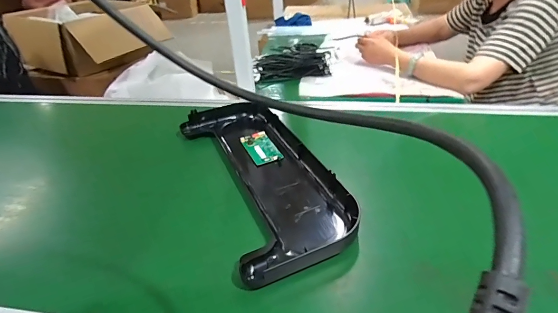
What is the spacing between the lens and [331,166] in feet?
2.88

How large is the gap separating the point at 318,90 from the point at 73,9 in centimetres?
190.3

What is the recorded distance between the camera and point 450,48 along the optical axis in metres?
1.23

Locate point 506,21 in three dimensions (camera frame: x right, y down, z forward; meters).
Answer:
(0.573, -0.342, 0.864)

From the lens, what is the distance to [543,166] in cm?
66.5

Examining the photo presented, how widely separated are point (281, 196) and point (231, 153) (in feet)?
0.55

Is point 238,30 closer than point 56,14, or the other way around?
point 238,30

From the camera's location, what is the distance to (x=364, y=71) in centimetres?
104.2

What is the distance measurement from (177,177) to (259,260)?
1.115ft

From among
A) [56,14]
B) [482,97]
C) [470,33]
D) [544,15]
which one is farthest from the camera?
[56,14]

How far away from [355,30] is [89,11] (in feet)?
5.68

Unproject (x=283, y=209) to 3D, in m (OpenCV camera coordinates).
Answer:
(0.008, 0.094, 0.607)

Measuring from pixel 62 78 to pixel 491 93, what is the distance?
6.491ft

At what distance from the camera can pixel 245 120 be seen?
0.85 meters

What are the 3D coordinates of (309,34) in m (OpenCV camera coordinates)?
(0.128, -0.509, 1.425)

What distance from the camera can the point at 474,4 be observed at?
1.10 m

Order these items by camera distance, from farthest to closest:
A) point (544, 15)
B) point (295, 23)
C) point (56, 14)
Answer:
point (56, 14) → point (295, 23) → point (544, 15)

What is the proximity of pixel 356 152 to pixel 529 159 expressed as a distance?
0.36 m

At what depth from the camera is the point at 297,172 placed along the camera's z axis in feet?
2.23

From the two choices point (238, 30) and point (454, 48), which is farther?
point (454, 48)

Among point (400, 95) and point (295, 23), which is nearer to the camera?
point (400, 95)

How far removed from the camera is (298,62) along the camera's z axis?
107.0cm

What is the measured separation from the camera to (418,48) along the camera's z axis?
3.940 feet
